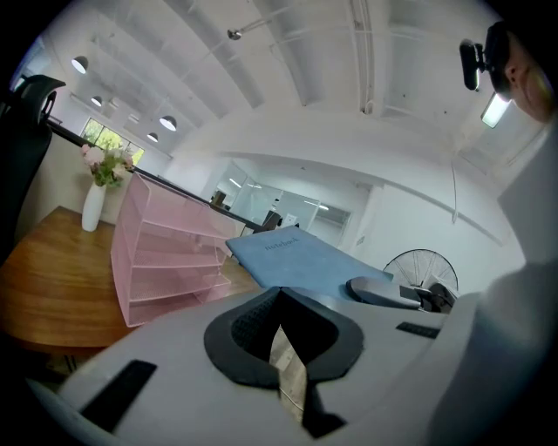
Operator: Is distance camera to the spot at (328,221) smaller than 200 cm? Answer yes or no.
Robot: no
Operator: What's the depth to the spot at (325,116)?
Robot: 186 cm
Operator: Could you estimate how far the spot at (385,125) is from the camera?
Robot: 140 cm
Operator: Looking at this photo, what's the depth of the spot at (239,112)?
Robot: 286 cm
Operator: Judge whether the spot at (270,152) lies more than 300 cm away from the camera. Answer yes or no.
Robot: no
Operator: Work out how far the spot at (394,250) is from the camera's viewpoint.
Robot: 114 cm
